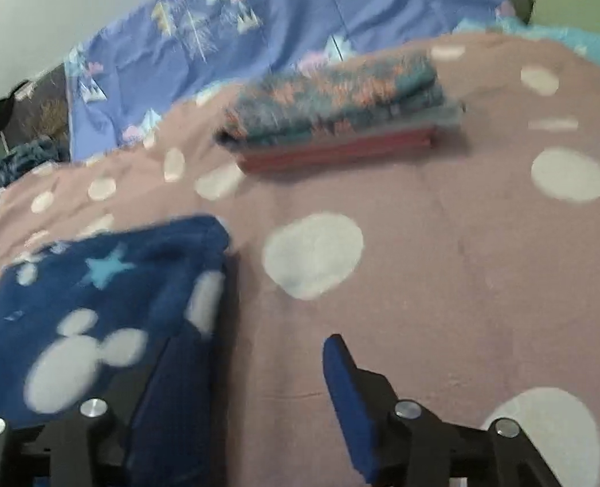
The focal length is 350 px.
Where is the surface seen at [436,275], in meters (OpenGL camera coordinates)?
(0.076, -0.017, -0.183)

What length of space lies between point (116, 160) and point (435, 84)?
0.755 metres

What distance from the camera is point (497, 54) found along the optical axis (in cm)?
47.4

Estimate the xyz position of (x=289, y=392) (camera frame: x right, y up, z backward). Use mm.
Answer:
(-3, -72, -160)

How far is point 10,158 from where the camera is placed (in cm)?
97.1

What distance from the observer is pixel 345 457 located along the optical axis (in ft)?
0.425

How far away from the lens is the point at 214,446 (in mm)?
146

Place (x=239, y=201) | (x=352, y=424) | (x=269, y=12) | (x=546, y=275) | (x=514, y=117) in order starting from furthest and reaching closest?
(x=269, y=12), (x=514, y=117), (x=239, y=201), (x=546, y=275), (x=352, y=424)

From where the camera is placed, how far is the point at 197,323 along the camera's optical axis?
0.181 meters

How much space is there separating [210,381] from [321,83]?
0.962 ft

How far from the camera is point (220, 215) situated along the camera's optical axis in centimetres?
30.3

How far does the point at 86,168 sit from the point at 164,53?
451 millimetres

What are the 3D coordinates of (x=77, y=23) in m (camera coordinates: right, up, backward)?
(-0.816, 0.873, -0.958)

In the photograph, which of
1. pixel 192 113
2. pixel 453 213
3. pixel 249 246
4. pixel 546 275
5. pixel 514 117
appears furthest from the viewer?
pixel 192 113

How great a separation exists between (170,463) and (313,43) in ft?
3.207

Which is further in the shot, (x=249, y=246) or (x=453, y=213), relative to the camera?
(x=249, y=246)

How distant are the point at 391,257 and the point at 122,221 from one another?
0.325 m

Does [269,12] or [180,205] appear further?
[269,12]

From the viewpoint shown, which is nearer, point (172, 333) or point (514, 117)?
point (172, 333)

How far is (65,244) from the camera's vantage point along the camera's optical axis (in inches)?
11.68

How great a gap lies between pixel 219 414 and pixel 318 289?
3.53 inches

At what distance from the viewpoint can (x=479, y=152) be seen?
254mm

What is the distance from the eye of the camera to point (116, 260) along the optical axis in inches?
9.55
